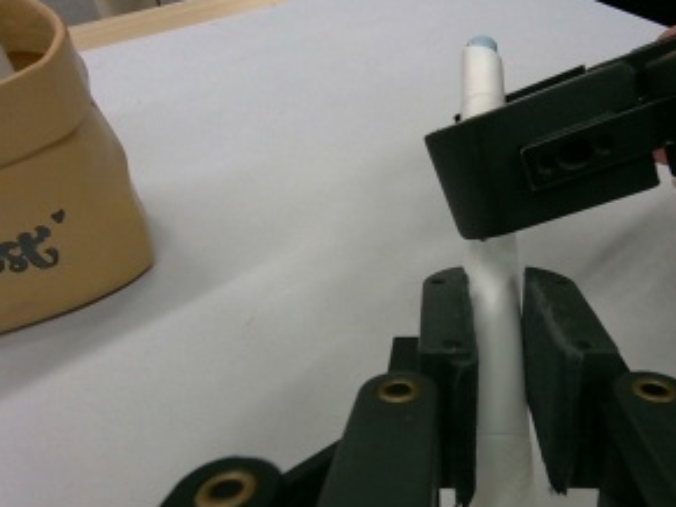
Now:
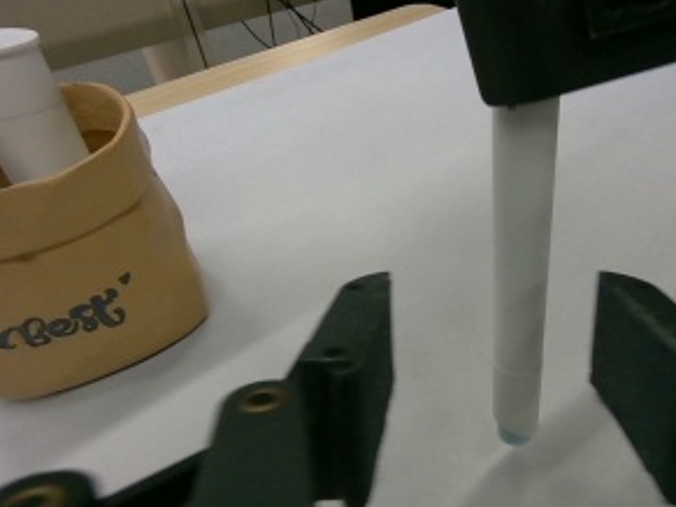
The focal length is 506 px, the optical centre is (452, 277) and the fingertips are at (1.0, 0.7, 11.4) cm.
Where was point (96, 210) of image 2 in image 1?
[23, 137]
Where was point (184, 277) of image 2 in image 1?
[127, 220]
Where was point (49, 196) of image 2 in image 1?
out of view
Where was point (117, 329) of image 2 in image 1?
[50, 271]
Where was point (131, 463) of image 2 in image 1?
[70, 416]
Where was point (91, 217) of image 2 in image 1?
[17, 144]
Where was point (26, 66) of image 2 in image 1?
out of view
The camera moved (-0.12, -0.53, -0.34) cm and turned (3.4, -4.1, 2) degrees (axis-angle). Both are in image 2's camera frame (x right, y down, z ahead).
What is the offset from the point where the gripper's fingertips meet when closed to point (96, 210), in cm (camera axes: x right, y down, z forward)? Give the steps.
In image 1: (23, 137)
Lens distortion: small
With the camera's turn undone = (23, 137) rotated by (-3.4, 4.1, -2) degrees = (83, 189)
Shift in y = 189 - 210 = -21 px
Pixels from centre = 189 - 277 = -88 px
Depth = (focal length * move down - pixels from centre * move ahead) / shift = (506 * (-0.53) - (-88) * (-0.34)) / (-21) = (-268.18 - 29.92) / (-21) = -298.1 / (-21) = 14.2 cm
Right of the camera = (x - centre x) * depth / focal length = (96 - 452) * 14.2 / 506 = -10.0 cm
Down from the camera = (y - centre y) * depth / focal length = (210 - 277) * 14.2 / 506 = -1.9 cm
Offset = (right, down, depth) - fingertips = (-10.0, -1.9, 14.2) - (1.0, 0.7, 11.4) = (-11.0, -2.6, 2.8) cm
Is that point where the fingertips would close? no
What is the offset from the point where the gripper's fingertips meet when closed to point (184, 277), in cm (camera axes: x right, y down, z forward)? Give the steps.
In image 1: (127, 220)
Lens distortion: small
With the camera's turn undone = (127, 220) rotated by (-3.4, 4.1, -2) degrees = (176, 262)
Shift in y = 262 - 277 = -15 px
Pixels from centre = 262 - 277 = -15 px
Depth = (focal length * move down - pixels from centre * move ahead) / shift = (506 * (-0.53) - (-15) * (-0.34)) / (-15) = (-268.18 - 5.1) / (-15) = -273.28 / (-15) = 18.2 cm
Right of the camera = (x - centre x) * depth / focal length = (184 - 452) * 18.2 / 506 = -9.6 cm
Down from the camera = (y - centre y) * depth / focal length = (277 - 277) * 18.2 / 506 = 0.0 cm
Offset = (right, down, depth) - fingertips = (-9.6, 0.0, 18.2) - (1.0, 0.7, 11.4) = (-10.6, -0.7, 6.8) cm
Is that point where the fingertips would close? no
